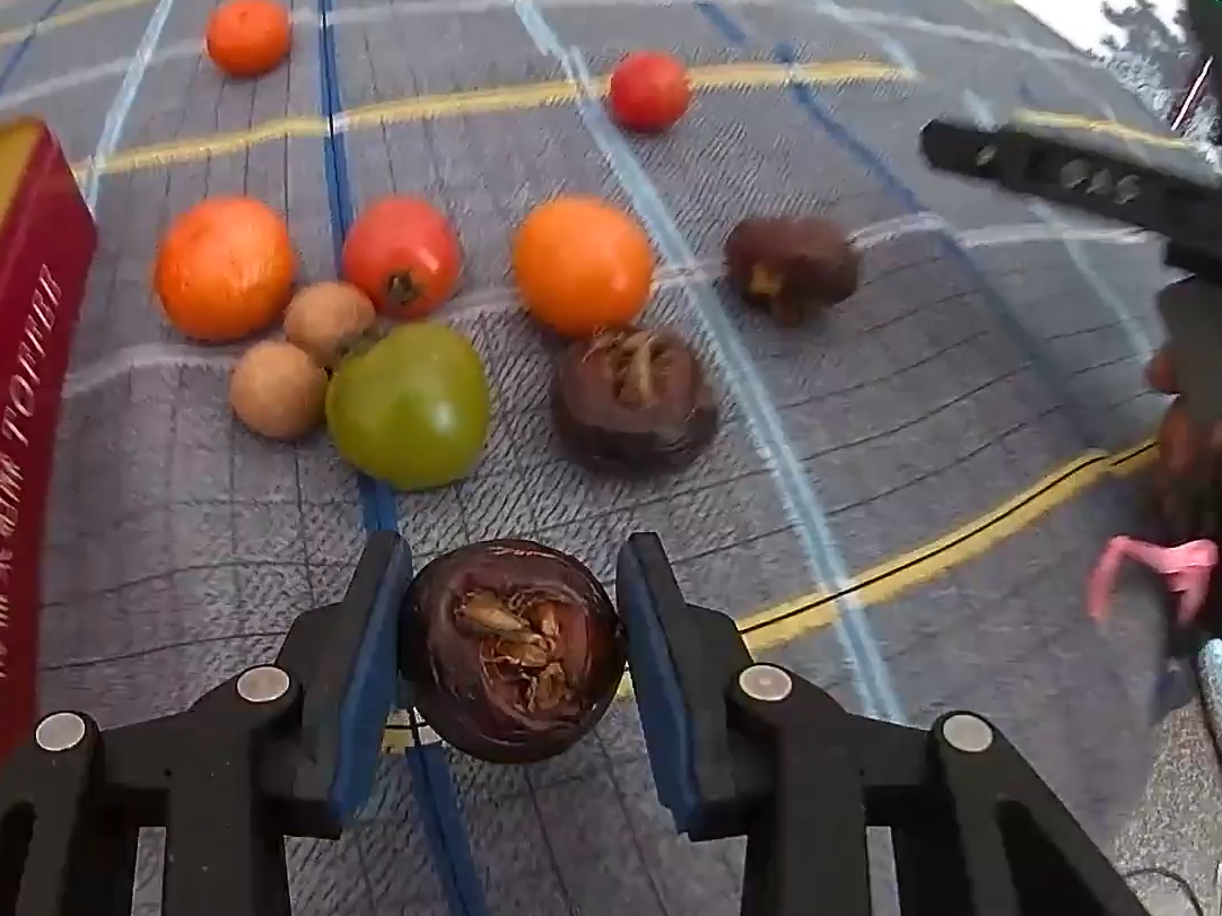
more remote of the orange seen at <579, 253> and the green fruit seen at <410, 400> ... orange
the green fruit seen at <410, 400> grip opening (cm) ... 3.6
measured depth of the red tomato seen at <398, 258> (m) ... 0.179
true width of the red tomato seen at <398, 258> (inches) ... 1.3
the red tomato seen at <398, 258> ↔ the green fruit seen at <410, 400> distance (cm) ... 4.9
